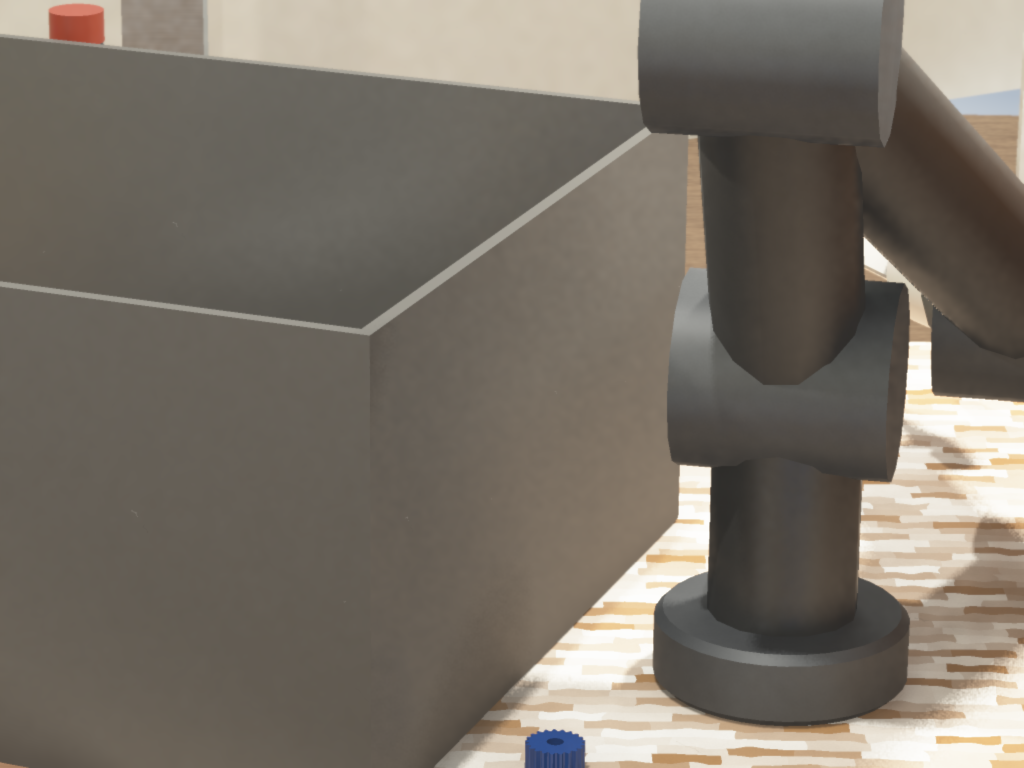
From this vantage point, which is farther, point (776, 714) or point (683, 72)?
point (776, 714)

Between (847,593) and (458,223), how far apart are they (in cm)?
33.2

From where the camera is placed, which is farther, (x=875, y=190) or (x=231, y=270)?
(x=231, y=270)

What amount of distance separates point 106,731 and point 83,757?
0.018 metres

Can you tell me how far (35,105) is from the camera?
194.0 centimetres

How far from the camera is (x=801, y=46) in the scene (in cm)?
145.0

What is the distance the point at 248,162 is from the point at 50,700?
0.425 metres

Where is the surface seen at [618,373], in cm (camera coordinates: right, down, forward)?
(5.2, -0.5, 175.7)

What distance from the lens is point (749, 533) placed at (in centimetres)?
163.5

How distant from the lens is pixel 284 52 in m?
5.581

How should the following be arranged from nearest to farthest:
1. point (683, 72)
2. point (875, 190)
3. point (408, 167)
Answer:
1. point (683, 72)
2. point (875, 190)
3. point (408, 167)

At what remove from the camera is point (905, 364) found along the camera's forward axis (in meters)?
1.660

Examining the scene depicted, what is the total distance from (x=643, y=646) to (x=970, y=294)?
23.0 cm

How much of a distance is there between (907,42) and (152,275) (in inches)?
172.81

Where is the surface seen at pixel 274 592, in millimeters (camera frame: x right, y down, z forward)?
(-99, 87, 1509)

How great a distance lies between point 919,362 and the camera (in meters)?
2.130

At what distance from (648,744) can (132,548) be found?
25.6cm

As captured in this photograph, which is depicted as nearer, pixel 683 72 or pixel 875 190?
pixel 683 72

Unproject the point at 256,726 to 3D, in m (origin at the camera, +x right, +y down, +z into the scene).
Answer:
(-0.108, 0.145, 1.532)

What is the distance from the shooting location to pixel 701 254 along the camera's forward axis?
5.402m

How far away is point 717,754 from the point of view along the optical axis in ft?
5.274

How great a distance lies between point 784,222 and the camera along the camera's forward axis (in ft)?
5.008

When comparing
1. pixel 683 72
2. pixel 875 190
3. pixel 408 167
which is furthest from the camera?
pixel 408 167
